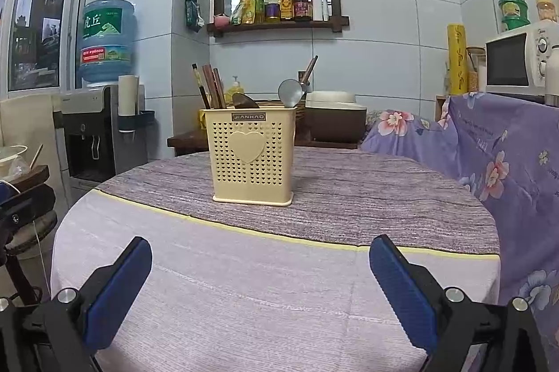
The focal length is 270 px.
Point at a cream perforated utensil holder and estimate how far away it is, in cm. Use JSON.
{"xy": [250, 143], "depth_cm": 41.4}
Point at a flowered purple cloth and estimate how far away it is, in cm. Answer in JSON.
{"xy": [480, 149], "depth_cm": 74.7}
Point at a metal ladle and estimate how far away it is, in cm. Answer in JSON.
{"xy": [293, 89], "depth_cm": 39.4}
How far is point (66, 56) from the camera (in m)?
1.036
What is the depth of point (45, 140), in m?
0.950
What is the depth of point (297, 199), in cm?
45.6
